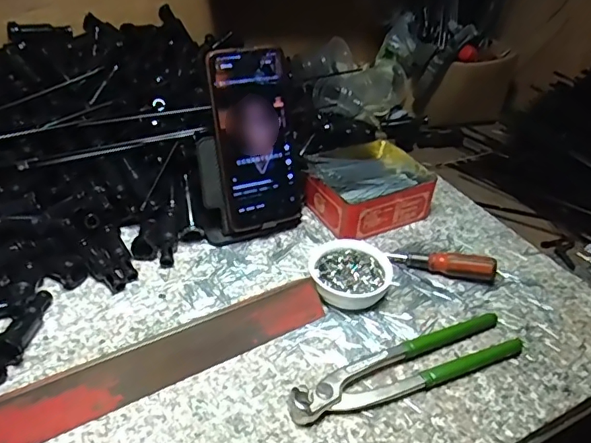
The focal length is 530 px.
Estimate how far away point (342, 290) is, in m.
0.46
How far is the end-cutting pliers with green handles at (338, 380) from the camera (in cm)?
41.0
